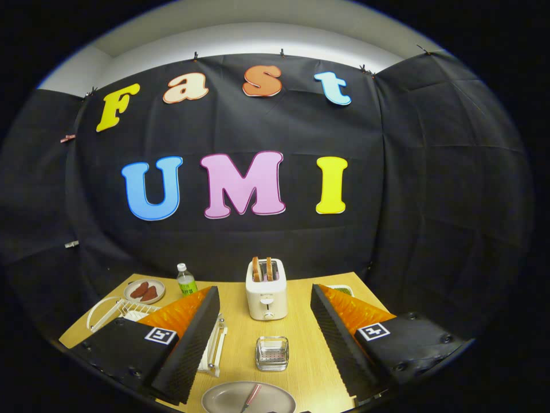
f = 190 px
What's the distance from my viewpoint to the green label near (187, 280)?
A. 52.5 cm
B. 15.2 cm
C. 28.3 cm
A

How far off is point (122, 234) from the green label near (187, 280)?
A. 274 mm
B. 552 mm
B

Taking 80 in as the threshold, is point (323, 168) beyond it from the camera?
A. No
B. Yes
A

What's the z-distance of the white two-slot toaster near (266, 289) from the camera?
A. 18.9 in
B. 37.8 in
A

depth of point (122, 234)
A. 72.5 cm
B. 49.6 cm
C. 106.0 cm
A

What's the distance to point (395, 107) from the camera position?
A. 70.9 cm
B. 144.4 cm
A

